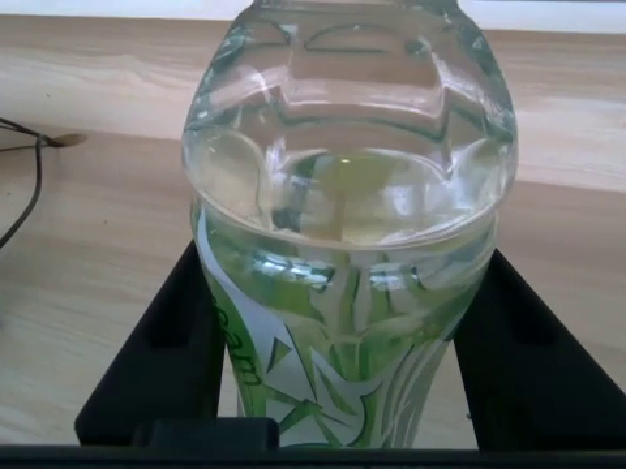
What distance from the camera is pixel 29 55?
516mm

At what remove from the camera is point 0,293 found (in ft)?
0.931

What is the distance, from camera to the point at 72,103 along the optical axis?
1.754 feet

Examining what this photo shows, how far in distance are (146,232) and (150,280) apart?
0.209ft

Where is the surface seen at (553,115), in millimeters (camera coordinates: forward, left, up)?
(359, -201, 100)

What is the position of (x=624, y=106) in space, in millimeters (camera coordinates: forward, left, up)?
(342, -247, 102)

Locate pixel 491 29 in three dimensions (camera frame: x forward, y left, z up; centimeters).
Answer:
(33.9, -14.1, 16.3)

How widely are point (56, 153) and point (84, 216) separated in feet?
0.559

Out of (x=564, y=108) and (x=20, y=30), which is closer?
(x=564, y=108)

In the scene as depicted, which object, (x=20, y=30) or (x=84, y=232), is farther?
(x=20, y=30)

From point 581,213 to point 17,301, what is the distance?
0.422 metres

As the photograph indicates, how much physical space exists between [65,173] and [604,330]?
477mm

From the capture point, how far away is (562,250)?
0.309 m

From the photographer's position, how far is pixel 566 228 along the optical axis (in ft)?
1.087

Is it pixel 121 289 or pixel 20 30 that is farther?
pixel 20 30

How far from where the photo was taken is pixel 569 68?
1.106 ft

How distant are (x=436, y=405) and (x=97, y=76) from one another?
0.507m

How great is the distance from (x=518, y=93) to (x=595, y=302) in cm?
18.5

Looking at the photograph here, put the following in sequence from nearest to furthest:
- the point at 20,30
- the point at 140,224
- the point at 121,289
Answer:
the point at 121,289, the point at 140,224, the point at 20,30

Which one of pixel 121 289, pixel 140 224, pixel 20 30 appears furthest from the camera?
pixel 20 30

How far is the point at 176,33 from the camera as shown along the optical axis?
43.7cm

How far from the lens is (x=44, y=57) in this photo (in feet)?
1.676

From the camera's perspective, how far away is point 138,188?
403 millimetres
